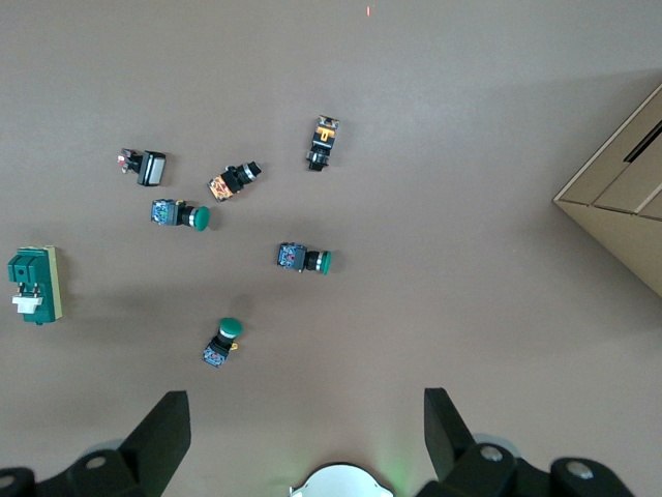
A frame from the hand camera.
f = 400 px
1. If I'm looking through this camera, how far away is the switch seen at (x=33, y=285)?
0.609 meters
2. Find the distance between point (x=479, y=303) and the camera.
0.646 meters
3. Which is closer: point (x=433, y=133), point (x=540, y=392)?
Point (x=433, y=133)
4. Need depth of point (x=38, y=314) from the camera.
0.625 meters
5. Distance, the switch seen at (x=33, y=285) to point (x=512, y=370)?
0.780 meters
